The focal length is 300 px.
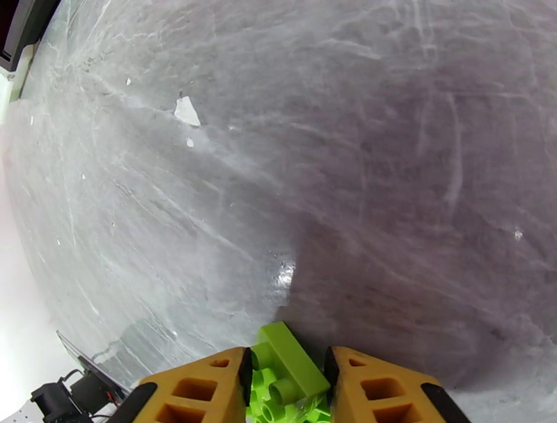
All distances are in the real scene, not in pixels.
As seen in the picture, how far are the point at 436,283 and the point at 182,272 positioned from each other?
9.9 centimetres

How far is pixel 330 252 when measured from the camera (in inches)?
3.24

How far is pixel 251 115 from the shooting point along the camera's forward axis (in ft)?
0.26

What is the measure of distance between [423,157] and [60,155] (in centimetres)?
22.1

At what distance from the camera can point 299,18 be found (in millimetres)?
64

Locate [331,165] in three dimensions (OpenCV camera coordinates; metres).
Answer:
(0.012, -0.012, 0.074)

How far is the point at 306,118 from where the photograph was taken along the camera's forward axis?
7.3cm

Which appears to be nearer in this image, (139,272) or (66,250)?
(139,272)

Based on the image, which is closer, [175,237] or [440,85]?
[440,85]

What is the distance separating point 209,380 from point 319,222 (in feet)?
0.17

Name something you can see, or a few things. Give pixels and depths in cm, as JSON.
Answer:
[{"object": "green lego", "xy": [286, 362], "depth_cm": 8.2}, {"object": "small white fleck", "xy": [185, 111], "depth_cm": 9.1}]

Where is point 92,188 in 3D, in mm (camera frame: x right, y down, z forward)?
(-113, -14, 140)

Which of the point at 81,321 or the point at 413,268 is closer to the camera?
the point at 413,268

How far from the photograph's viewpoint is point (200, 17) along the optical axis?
77 millimetres

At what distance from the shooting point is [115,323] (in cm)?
19.1

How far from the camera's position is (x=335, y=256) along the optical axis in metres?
0.08

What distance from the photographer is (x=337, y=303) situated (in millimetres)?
87

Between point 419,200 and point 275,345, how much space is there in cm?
6.2
